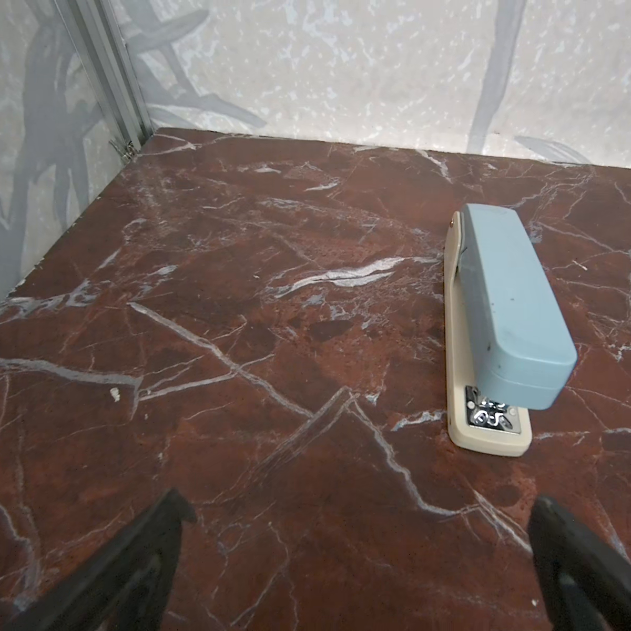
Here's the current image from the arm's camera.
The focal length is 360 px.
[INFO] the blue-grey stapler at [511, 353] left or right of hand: right
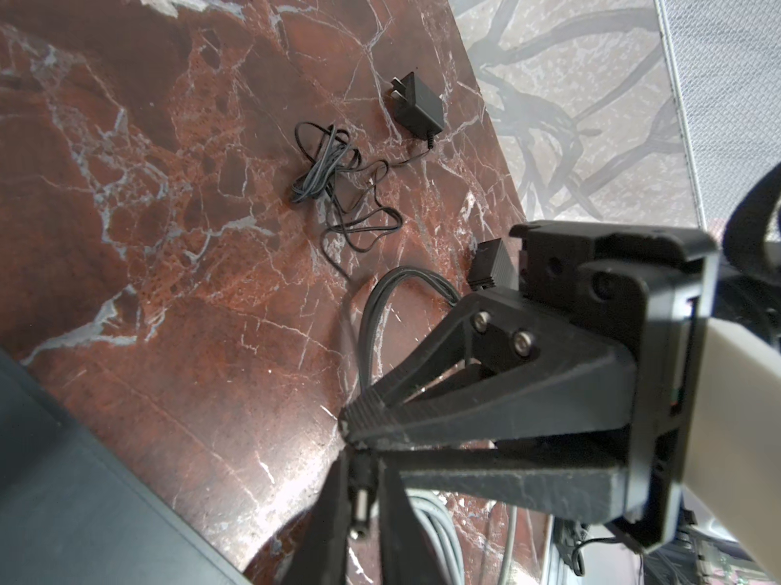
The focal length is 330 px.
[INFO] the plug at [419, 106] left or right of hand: right
